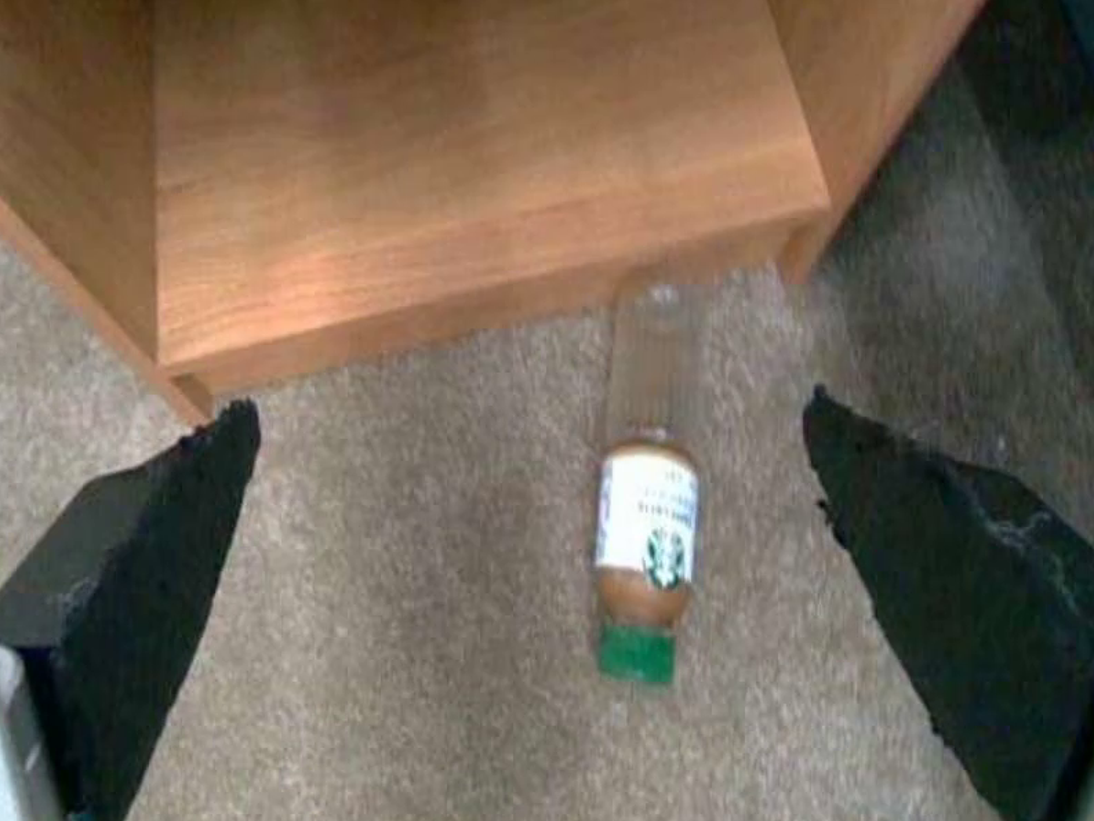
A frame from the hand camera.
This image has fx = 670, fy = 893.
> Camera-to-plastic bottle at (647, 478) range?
14 inches
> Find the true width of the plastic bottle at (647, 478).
2 inches
